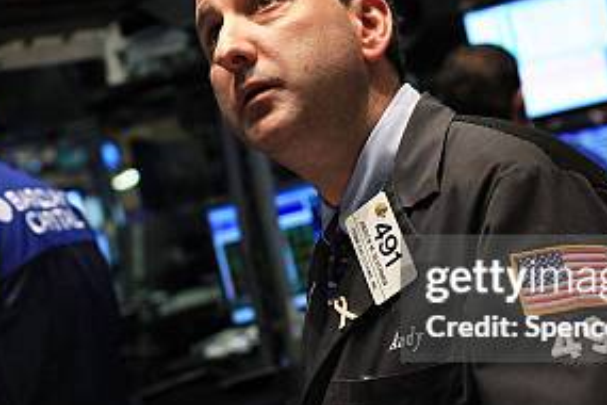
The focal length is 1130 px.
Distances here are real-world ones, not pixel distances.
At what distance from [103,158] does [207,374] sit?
48.2 inches

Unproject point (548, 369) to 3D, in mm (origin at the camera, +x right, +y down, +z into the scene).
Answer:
(212, 144, 986)

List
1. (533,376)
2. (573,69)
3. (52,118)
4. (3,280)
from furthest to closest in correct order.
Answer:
(52,118) → (573,69) → (3,280) → (533,376)

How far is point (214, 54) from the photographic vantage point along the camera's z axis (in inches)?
52.5

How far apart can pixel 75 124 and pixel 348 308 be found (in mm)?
3103

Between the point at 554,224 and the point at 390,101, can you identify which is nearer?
the point at 554,224

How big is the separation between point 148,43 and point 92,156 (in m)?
1.01

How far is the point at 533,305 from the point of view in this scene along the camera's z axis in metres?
1.02

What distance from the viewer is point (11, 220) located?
1955 millimetres

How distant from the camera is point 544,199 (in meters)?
1.05

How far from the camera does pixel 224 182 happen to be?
3916mm

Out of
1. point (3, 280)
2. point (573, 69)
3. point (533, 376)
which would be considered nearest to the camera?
point (533, 376)

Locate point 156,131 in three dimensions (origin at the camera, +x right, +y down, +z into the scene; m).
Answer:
(-0.53, -0.26, 4.03)

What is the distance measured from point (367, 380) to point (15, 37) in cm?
215

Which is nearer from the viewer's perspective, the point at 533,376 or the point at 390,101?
the point at 533,376

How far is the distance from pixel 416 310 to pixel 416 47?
8.84ft

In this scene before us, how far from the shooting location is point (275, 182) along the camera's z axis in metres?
3.39

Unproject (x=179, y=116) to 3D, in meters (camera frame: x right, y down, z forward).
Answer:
(-0.40, -0.28, 3.63)

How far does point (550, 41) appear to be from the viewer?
3.11m

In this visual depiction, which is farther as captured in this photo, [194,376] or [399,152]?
[194,376]

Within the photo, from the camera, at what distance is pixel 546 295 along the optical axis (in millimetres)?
1018

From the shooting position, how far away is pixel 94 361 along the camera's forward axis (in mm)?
2037

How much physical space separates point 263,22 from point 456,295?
41cm
